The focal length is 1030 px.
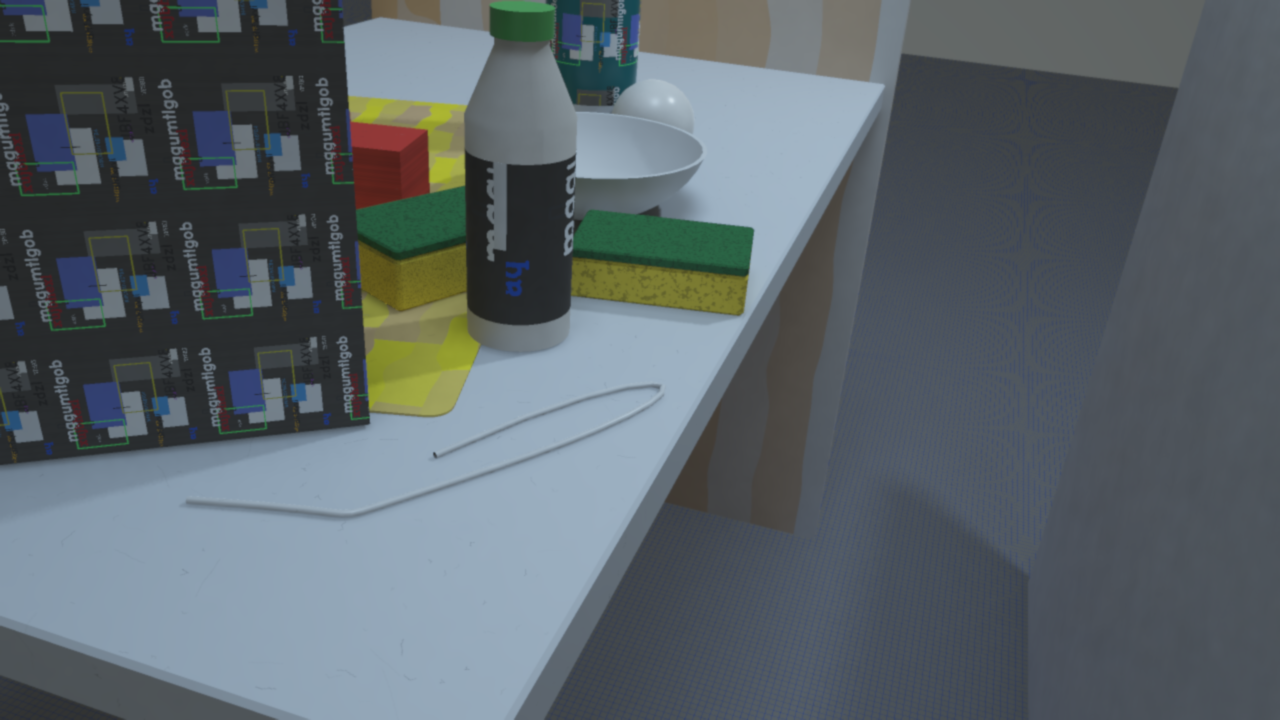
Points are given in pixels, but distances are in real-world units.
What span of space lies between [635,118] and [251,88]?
43.6 cm

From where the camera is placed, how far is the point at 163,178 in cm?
38.2

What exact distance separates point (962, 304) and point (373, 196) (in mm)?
1790

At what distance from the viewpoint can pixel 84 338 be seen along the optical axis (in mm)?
400

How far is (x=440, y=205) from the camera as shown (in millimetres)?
608

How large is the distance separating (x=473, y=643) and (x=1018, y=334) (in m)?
1.95

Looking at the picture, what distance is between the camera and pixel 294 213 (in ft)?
1.32

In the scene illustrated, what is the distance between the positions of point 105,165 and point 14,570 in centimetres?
14.7

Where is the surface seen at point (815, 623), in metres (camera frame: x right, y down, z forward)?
(0.221, 0.332, 1.297)

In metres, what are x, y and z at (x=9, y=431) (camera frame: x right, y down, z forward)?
(-0.249, 0.028, 0.407)

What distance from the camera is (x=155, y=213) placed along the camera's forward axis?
387mm

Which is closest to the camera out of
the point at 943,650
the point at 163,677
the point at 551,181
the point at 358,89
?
the point at 163,677

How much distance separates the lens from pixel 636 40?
0.82 meters

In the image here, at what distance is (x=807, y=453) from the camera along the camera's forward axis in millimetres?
1396

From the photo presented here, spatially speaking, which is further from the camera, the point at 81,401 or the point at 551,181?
the point at 551,181

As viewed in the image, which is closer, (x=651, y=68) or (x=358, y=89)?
(x=358, y=89)

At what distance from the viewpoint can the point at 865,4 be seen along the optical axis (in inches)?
44.52

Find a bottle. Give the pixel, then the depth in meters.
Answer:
(519, 186), 0.487 meters
